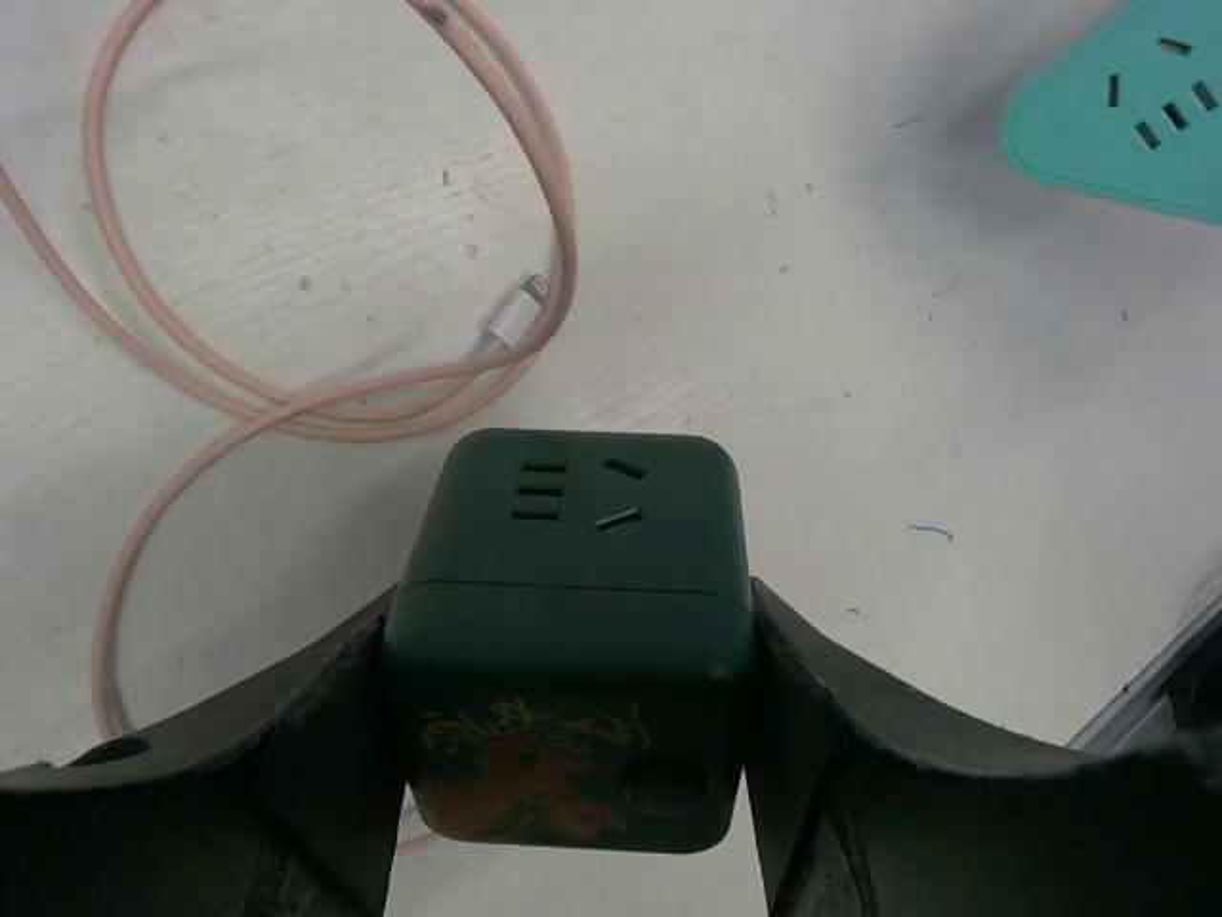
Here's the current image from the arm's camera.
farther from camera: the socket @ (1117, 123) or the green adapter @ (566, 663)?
the socket

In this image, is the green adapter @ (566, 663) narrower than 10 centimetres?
yes

